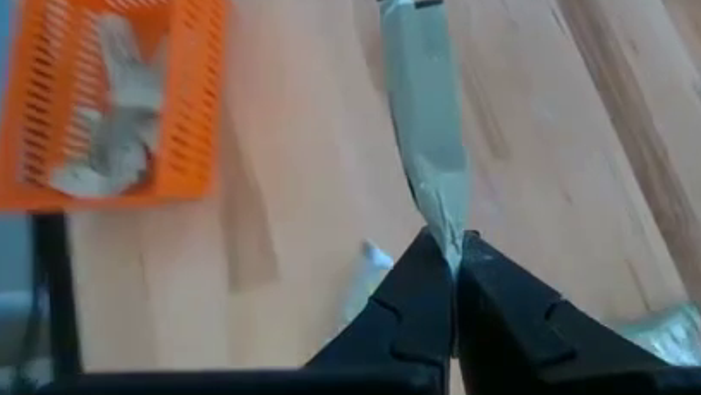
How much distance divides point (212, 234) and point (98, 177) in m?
0.077

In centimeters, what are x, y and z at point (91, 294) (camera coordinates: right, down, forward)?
(-15.0, 5.6, 34.5)

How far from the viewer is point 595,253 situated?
0.792 ft

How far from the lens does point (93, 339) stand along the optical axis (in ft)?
1.114

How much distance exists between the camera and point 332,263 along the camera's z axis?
28.9 centimetres

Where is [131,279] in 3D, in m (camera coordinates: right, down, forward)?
(-0.125, 0.046, 0.336)

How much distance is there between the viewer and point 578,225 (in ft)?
0.807

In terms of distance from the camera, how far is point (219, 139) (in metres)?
0.329

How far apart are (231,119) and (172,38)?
0.060m

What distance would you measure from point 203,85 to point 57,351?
0.579 ft

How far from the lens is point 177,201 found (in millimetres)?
334

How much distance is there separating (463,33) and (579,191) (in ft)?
0.332

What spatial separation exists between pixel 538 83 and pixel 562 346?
8.82 inches

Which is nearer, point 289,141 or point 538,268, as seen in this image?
point 538,268

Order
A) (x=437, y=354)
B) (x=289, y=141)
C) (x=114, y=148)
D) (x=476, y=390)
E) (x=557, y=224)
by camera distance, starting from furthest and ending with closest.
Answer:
(x=114, y=148)
(x=289, y=141)
(x=557, y=224)
(x=476, y=390)
(x=437, y=354)

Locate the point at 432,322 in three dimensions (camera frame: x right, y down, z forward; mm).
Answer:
(10, 15, 70)

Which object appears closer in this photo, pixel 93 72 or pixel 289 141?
pixel 289 141

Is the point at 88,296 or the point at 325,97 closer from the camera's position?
the point at 325,97

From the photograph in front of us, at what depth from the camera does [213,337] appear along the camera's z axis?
30.9 cm

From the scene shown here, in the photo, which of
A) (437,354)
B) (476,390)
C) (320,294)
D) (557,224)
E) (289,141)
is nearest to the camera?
(437,354)

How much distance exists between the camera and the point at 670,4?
0.801 feet

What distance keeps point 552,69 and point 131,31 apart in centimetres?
26.3

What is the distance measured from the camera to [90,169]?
0.338 m
